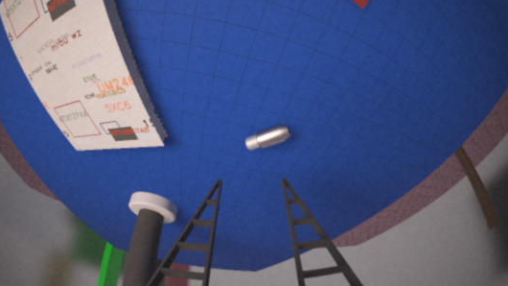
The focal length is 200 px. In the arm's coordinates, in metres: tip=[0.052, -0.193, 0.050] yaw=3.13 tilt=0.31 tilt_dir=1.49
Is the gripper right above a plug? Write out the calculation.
Plug: pixel (268, 136)
Spot straight below the gripper: (251, 146)
Error right in the picture ≈ 0.016 m
Error up in the picture ≈ 0.012 m
Picture right, in the arm's axes = (cos(yaw), sin(yaw)) = (cos(3.13), sin(3.13)) = (-1.000, 0.012)
Picture up, in the arm's axes = (-sin(yaw), cos(yaw)) = (-0.012, -1.000)
Move = error right * picture right + error up * picture up = 0.016 * (-1.000, 0.012) + 0.012 * (-0.012, -1.000) = (-0.016, -0.012) m
Target = tip + move = (0.052, -0.193) + (-0.016, -0.012) = (0.036, -0.205) m
Length of the move = sqrt((-0.016)^2 + (-0.012)^2) = 0.02000 m
Lined up (within 0.02 m)? 0.02000 >= 0.02, so no
